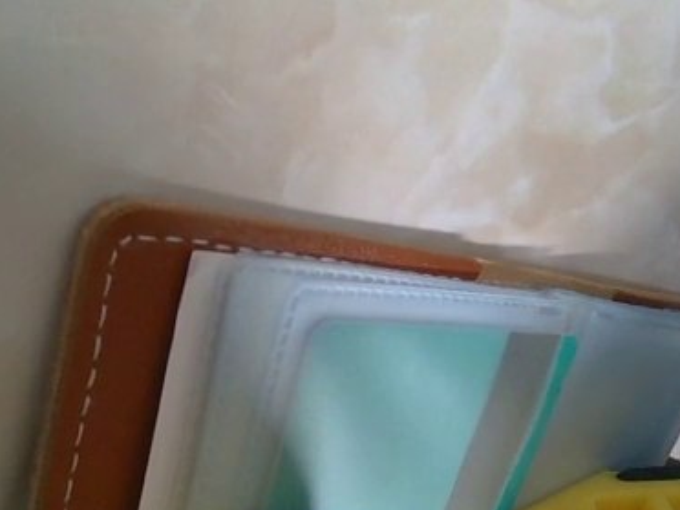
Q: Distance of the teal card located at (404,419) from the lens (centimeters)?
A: 9.8cm
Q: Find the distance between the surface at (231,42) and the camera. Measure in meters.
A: 0.070m
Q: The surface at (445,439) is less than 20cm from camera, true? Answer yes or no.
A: yes
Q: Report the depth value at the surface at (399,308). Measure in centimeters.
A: 8.9cm
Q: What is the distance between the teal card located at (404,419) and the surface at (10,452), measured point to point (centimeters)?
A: 5.1cm
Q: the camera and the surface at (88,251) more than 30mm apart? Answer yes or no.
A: yes
